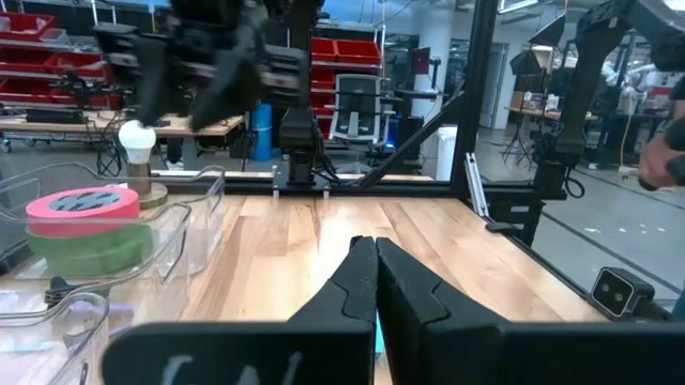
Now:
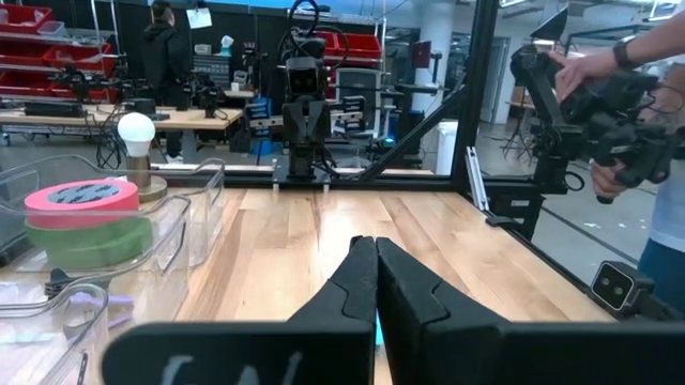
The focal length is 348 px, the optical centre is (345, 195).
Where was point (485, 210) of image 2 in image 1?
[485, 216]
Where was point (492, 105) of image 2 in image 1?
[492, 110]
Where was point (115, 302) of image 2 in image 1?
[115, 310]
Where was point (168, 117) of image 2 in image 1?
[169, 123]
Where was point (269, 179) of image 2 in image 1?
[269, 185]
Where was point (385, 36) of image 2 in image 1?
[385, 43]
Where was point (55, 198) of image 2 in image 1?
[55, 205]
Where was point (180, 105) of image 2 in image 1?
[181, 111]
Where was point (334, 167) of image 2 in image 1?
[334, 173]
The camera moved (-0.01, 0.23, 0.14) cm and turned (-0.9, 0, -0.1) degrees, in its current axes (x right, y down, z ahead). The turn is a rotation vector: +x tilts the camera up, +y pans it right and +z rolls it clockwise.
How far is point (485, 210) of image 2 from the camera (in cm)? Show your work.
Match in image 1: (485, 216)
Lens distortion: small
With the camera's turn undone = (485, 216) rotated by (0.9, 0, 0.1) degrees = (485, 211)
Parallax in y = 211 − 210 = 1 px, too small to triangulate
Depth by eye ≈ 70.0 cm
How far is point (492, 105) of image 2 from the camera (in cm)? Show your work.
Match in image 1: (492, 110)
Lens distortion: small
With the camera's turn undone = (492, 110) rotated by (0.9, 0, 0.1) degrees = (493, 104)
Parallax in x = 493 − 492 = 1 px, too small to triangulate
Depth by eye ≈ 486.0 cm
